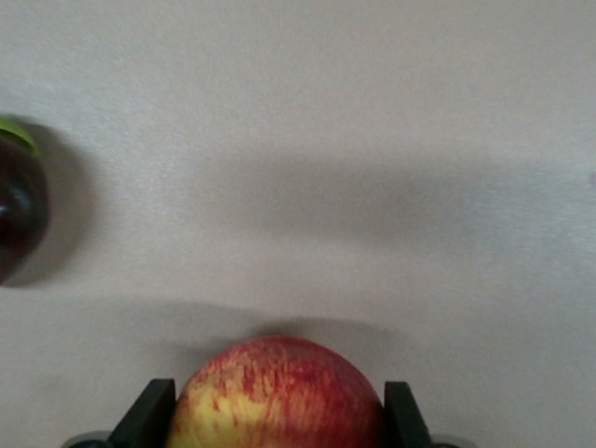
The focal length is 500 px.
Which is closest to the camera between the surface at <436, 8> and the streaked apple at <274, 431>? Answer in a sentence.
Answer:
The streaked apple at <274, 431> is nearer the lens.
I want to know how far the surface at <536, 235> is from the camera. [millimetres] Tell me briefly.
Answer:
Estimated at 199 millimetres.
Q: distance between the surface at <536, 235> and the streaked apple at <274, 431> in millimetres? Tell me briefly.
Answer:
Looks like 136 millimetres.
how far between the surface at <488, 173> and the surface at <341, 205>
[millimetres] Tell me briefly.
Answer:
Close to 60 millimetres.
